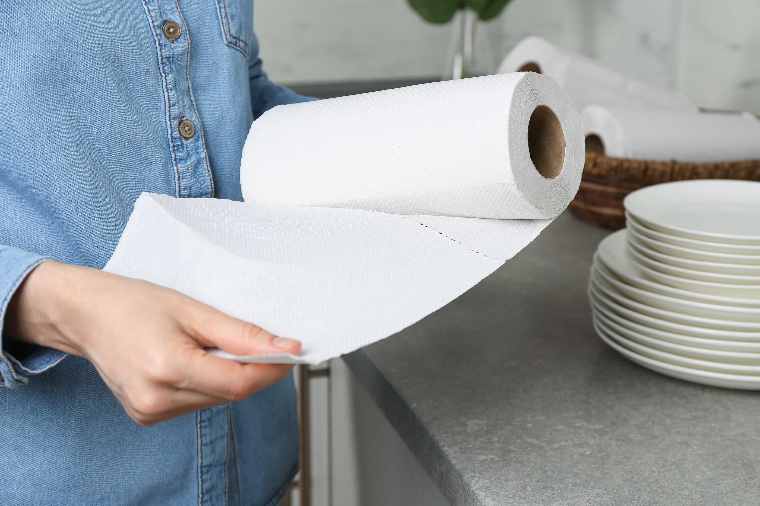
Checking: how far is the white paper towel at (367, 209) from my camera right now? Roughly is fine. I'd estimate 56 cm.
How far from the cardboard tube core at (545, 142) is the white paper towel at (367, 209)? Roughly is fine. ~11 cm
